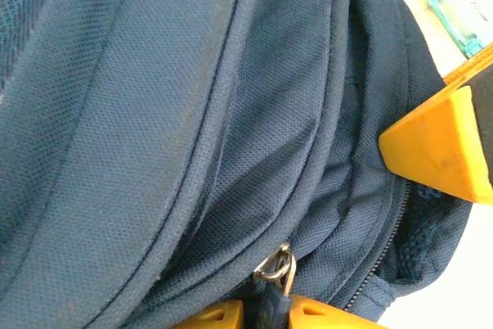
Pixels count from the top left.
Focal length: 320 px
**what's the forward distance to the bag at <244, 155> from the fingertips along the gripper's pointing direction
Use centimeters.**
1.2

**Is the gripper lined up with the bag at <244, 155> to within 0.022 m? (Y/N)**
N

